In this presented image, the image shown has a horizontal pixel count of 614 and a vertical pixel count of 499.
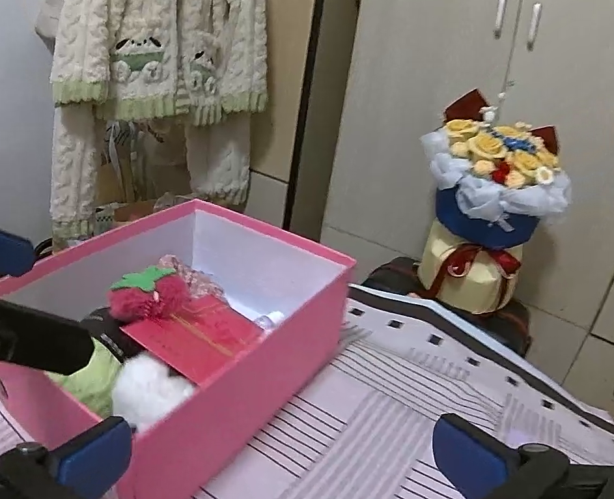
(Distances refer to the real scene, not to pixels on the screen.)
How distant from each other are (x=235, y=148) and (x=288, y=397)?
1.060 m

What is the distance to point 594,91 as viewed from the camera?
0.835 metres

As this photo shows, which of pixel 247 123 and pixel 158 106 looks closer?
pixel 158 106

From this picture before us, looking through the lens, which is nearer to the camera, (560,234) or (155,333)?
(155,333)

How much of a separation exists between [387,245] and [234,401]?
2.949 feet

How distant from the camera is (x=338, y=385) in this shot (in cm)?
46.5

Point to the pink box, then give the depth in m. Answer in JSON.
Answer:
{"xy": [221, 414], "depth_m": 0.314}

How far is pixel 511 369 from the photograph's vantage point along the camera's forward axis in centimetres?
56.1

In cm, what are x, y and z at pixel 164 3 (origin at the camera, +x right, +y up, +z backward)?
(-31.4, 57.5, -98.0)

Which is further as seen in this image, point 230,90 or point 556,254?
point 230,90

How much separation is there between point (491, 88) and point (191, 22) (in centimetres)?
70.5

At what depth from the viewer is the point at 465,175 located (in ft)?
2.499

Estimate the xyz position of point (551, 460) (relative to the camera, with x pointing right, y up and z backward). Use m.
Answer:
(0.051, -0.041, -0.083)

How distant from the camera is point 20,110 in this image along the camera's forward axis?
1.388m

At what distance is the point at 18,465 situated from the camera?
0.230ft

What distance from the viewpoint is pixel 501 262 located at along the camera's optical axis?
0.846m

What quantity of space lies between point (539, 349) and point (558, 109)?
556 millimetres

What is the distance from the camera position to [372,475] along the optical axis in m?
0.371
